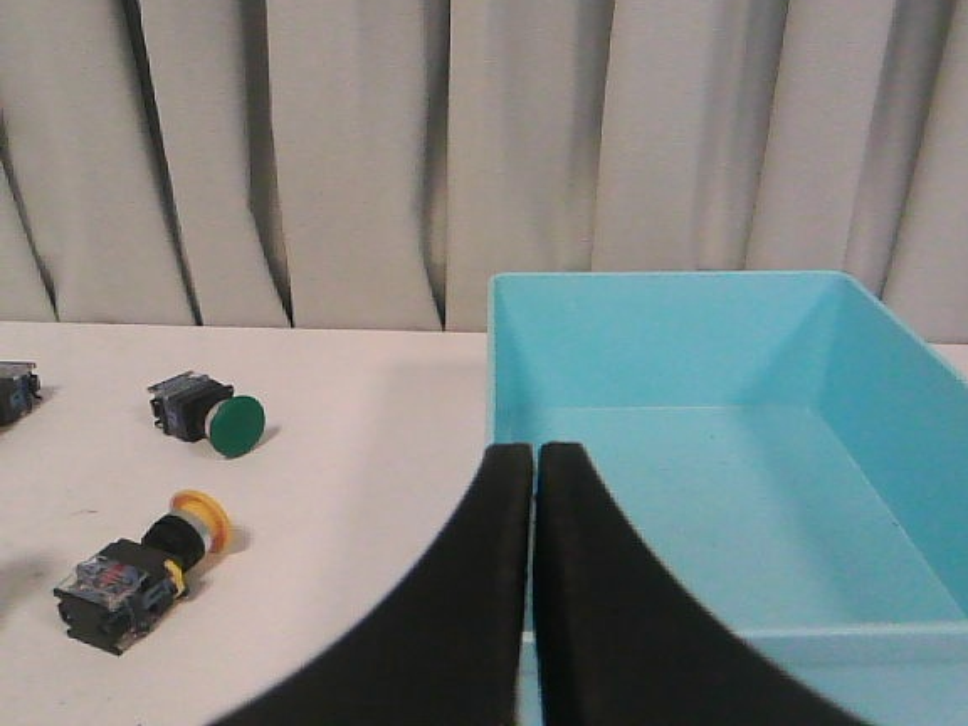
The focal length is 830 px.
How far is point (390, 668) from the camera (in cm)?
6.3
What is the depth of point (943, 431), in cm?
41.5
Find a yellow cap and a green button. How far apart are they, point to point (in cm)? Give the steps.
Yellow cap: pixel (195, 503), depth ≈ 43.0 cm
Green button: pixel (237, 424), depth ≈ 52.2 cm
Difference across the image ≈ 2.9 cm
Depth difference = 52.2 - 43.0 = 9.2 cm
Straight-line distance = √(difference across the image² + depth difference²) = √(2.9² + 9.2²) = 9.6 cm
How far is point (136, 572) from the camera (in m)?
0.385
